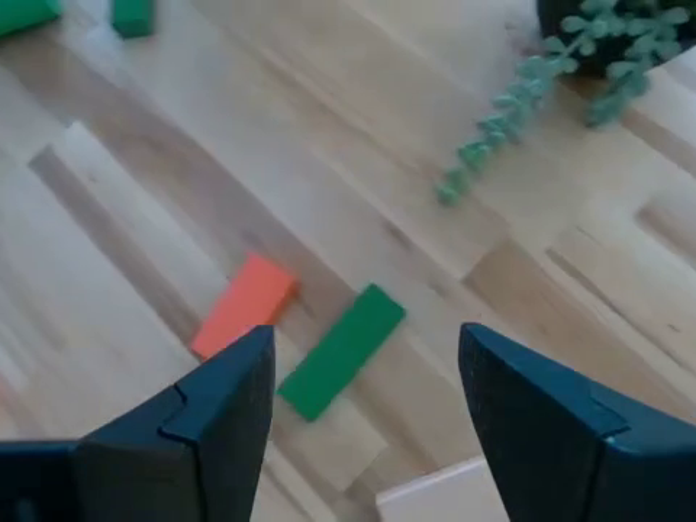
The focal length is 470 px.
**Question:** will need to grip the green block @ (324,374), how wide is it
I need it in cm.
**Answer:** Best guess: 2.4 cm.

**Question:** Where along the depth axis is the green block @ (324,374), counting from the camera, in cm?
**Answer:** The green block @ (324,374) sits about 24.4 cm away.

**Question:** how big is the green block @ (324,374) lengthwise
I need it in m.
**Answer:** Looks like 0.075 m.

